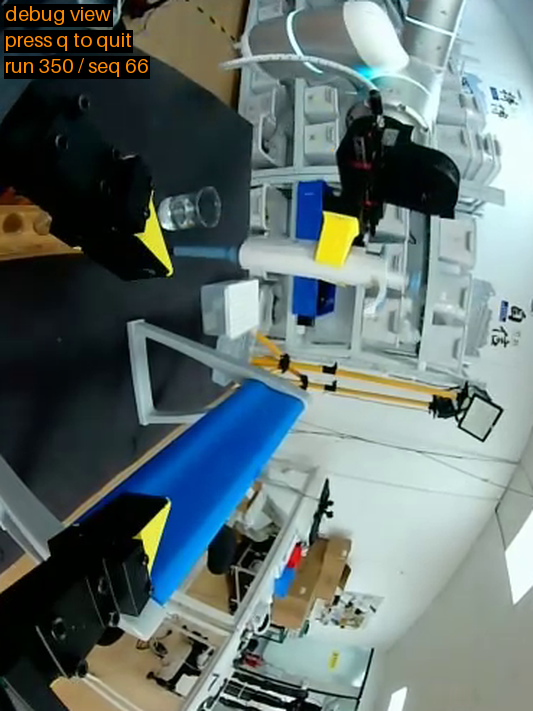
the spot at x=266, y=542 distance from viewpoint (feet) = 9.4
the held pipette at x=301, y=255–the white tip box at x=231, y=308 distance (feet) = 1.2
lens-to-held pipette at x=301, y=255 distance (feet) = 0.8
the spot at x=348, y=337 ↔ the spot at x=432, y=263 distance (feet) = 3.2
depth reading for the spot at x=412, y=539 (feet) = 8.3
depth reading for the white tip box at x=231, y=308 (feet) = 1.9
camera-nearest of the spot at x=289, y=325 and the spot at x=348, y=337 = spot at x=289, y=325
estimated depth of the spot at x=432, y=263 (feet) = 4.9
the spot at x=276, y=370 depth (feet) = 6.2
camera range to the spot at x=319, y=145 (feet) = 5.2
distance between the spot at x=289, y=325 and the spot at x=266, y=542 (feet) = 7.9
